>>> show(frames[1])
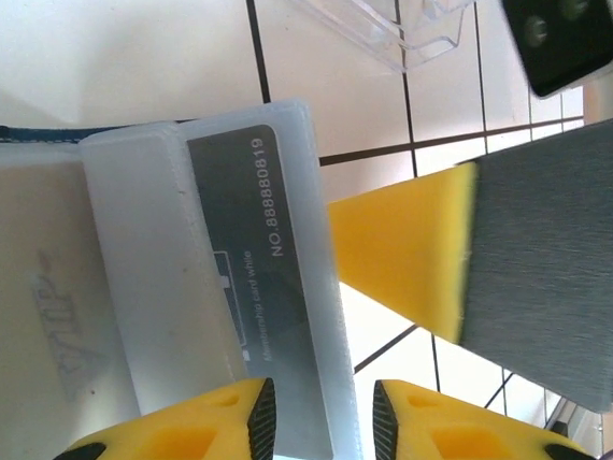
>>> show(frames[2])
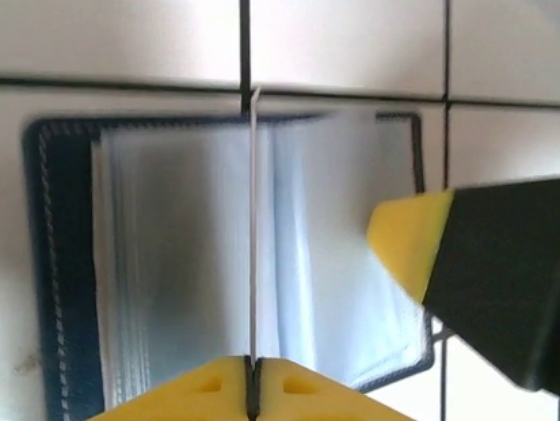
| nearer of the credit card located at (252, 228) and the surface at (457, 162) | The credit card located at (252, 228). |
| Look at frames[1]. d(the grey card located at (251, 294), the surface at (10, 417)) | 7.0 cm. |
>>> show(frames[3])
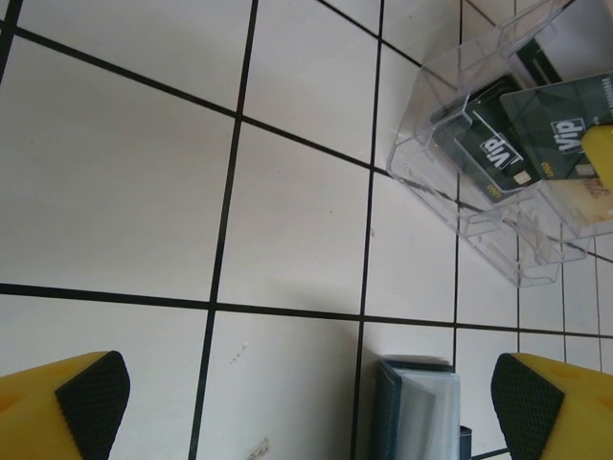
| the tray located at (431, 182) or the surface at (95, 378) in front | The surface at (95, 378). |
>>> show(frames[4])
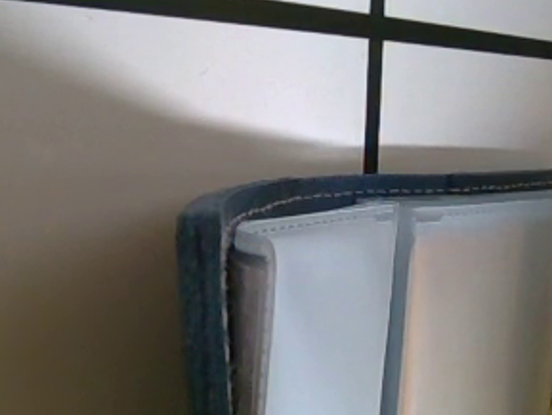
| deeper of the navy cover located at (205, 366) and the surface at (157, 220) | The surface at (157, 220). |
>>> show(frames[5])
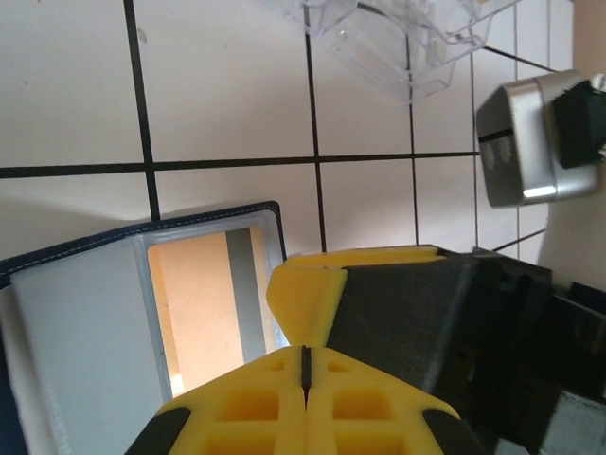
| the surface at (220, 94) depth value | 18.4 cm. |
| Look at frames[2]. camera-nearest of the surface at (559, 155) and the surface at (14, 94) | The surface at (14, 94). |
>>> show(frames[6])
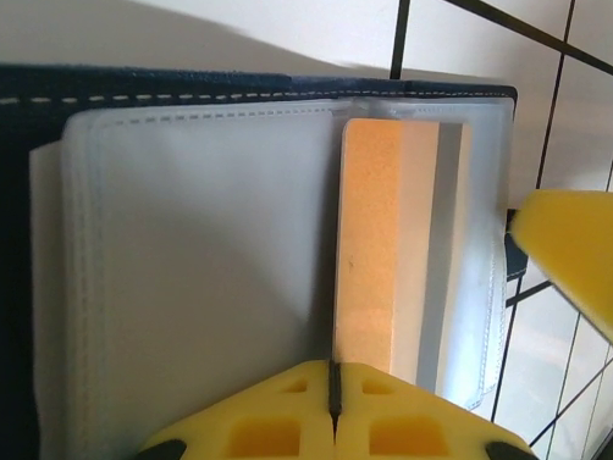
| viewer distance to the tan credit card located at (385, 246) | 9.7 cm. |
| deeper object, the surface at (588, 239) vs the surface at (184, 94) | The surface at (588, 239). |
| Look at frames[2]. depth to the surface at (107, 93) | 14.3 cm. |
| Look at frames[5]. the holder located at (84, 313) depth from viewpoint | 14.8 cm. |
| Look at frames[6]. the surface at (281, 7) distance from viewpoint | 8.5 cm. |
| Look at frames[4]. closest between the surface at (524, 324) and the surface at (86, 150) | The surface at (86, 150). |
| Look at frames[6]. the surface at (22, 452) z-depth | 6.9 cm. |
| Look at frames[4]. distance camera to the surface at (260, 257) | 9.0 cm. |
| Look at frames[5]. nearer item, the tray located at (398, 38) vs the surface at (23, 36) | The surface at (23, 36). |
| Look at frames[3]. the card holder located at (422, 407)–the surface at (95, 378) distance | 21.1 cm. |
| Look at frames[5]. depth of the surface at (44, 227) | 14.1 cm. |
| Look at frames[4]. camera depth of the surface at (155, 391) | 10.4 cm. |
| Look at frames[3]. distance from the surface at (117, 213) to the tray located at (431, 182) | 22.3 cm. |
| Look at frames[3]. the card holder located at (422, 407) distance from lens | 23.7 cm. |
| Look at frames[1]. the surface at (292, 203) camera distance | 9.1 cm. |
